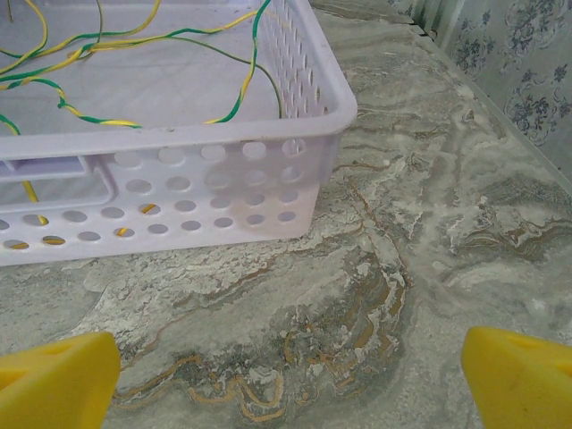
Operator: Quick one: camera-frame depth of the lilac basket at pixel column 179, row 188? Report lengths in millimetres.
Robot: About 131 mm.
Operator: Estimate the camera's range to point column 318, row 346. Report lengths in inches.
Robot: I'd estimate 6.0 in.
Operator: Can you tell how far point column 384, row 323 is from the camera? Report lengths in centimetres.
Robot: Depth: 16.1 cm.
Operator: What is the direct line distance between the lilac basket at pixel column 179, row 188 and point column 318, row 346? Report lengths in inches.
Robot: Roughly 3.5 in in a straight line.
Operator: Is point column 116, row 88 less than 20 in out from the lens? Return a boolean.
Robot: true
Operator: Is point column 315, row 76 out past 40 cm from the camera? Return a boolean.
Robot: false
